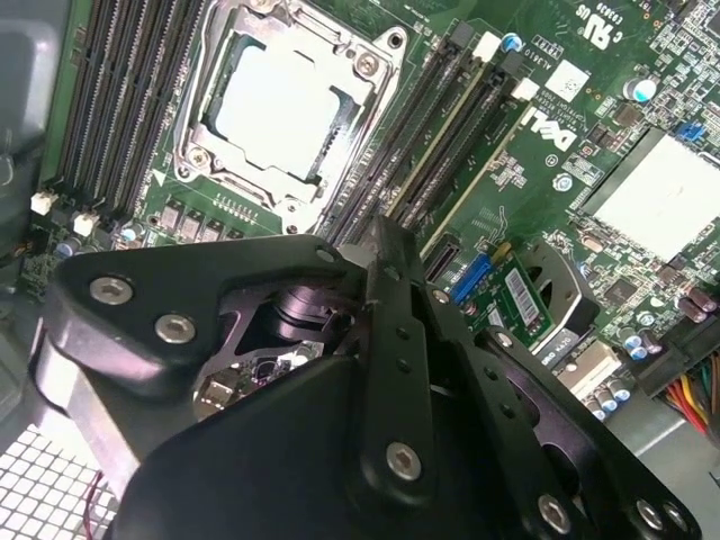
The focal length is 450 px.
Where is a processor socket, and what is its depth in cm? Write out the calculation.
Position in the image: (288, 95)
Edge pixels: (188, 84), (368, 136)
Size in pixels = √((368 - 188)² + (136 - 84)²) = 187 px
Real size ≈ 7.7 cm
Distance from the camera = focal length · real size / size in pixels = 450 · 7.7 / 187 = 18.5 cm
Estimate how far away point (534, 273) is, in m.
0.179
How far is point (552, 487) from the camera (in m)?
0.072
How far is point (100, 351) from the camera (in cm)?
6.7
